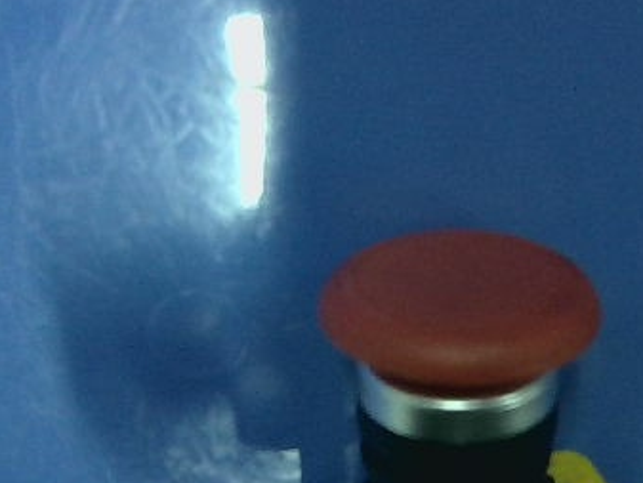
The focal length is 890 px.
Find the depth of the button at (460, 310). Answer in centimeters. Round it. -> 13 cm.
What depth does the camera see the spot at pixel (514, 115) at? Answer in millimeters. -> 144 mm.
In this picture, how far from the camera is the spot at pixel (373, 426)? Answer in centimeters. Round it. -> 14 cm.
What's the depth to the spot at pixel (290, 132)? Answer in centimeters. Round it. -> 15 cm.
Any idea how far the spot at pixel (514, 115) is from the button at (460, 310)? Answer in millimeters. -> 35 mm.
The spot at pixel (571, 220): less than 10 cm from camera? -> No.
